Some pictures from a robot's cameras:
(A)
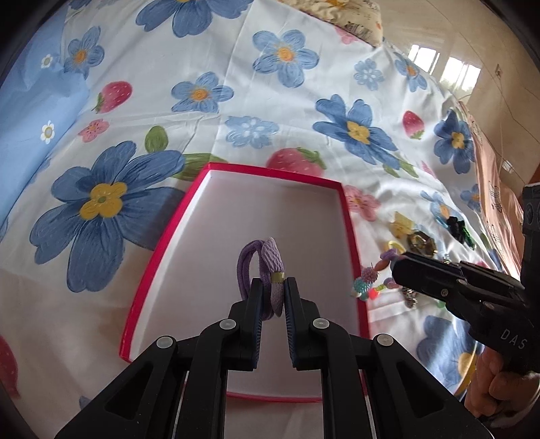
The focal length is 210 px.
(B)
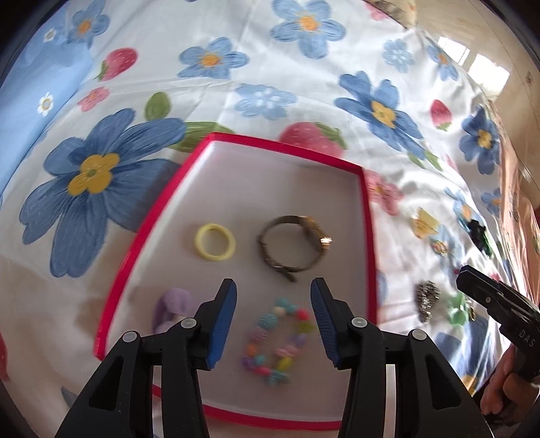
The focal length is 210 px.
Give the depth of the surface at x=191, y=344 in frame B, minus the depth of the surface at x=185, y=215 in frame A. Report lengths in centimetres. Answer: -18.3 centimetres
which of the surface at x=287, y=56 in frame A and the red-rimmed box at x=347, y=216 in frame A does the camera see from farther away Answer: the surface at x=287, y=56 in frame A
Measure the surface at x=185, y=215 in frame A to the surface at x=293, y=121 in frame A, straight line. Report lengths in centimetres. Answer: approx. 35.6 centimetres
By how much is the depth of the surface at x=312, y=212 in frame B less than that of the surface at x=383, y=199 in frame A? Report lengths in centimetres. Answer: 12.1 centimetres
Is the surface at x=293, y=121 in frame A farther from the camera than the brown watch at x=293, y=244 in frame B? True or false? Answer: true
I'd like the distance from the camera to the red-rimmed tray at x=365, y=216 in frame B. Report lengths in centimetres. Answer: approx. 21.7 centimetres
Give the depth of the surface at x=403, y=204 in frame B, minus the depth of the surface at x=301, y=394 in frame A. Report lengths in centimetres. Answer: 13.5 centimetres
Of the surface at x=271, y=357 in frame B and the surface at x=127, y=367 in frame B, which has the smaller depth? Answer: the surface at x=127, y=367 in frame B
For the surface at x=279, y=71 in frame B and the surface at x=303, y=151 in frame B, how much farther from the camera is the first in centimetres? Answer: approx. 9.7 centimetres
